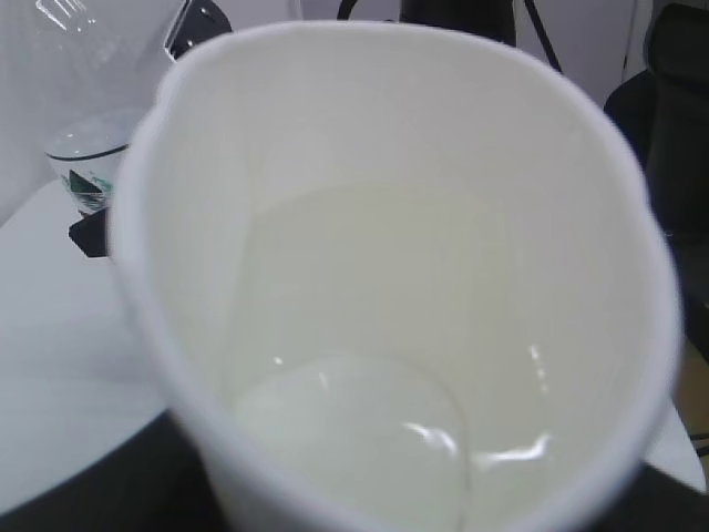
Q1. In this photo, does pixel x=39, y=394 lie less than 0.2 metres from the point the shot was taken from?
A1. No

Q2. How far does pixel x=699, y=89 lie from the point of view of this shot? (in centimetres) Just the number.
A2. 34.7

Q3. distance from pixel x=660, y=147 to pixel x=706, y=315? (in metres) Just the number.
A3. 0.126

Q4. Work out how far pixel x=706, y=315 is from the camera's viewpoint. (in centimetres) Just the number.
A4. 34.4

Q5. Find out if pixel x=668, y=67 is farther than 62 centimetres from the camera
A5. No

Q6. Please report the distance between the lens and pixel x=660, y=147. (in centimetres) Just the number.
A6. 39.7

